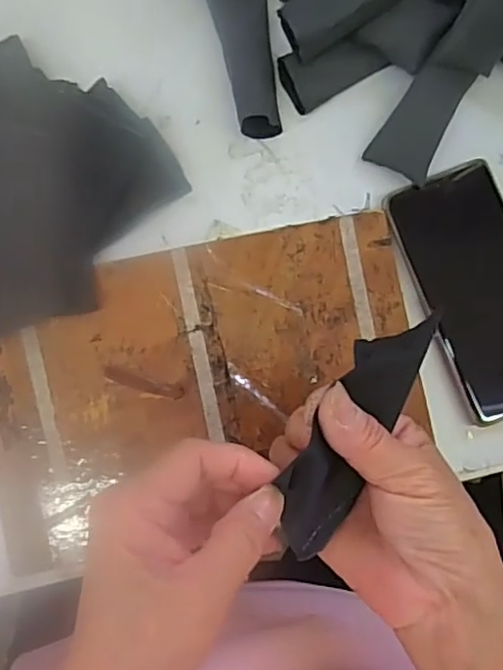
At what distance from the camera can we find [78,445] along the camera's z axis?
0.37 m

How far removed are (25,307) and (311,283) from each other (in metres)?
0.18

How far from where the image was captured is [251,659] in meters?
0.32

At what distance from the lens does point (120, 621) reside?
0.21 m

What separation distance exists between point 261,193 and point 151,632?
282 millimetres

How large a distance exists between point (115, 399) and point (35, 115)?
7.31 inches

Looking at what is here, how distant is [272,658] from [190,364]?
0.568 feet

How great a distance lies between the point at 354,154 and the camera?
40.8 centimetres

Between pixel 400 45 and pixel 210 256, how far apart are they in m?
0.18

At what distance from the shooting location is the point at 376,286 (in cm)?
39.4

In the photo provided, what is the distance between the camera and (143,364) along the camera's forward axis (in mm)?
379

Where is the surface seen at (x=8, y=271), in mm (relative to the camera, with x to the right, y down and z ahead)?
(-150, -39, 373)

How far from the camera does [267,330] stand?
0.39m

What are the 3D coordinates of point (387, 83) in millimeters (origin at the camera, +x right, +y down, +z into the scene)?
(87, -162, 403)

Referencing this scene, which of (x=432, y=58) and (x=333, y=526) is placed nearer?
(x=333, y=526)

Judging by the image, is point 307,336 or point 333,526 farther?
point 307,336

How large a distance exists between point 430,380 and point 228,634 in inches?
7.75

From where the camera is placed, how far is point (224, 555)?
0.721 ft

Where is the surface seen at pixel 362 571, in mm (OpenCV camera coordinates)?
(49, 105, 267)

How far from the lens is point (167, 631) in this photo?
0.21 meters

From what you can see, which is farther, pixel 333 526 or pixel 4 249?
pixel 4 249
